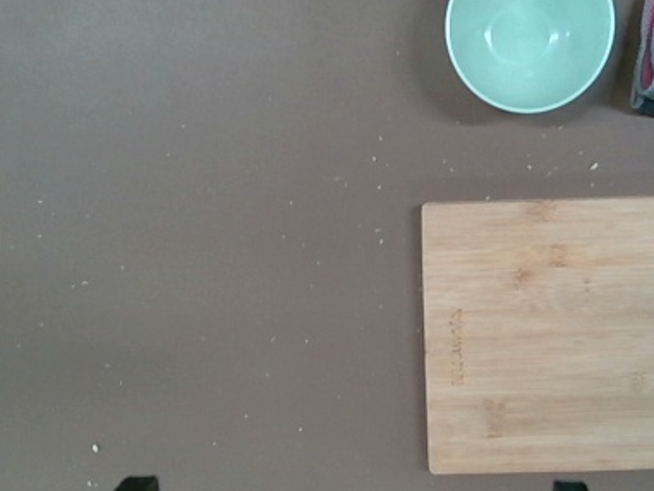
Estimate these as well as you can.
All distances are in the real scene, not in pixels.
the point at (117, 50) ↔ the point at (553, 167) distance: 0.364 m
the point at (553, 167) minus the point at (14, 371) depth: -0.095 m
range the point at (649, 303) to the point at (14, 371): 0.552 m
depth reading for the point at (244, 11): 0.537 m
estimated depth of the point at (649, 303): 0.517 m
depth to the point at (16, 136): 0.580 m
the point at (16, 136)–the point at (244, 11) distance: 0.217 m
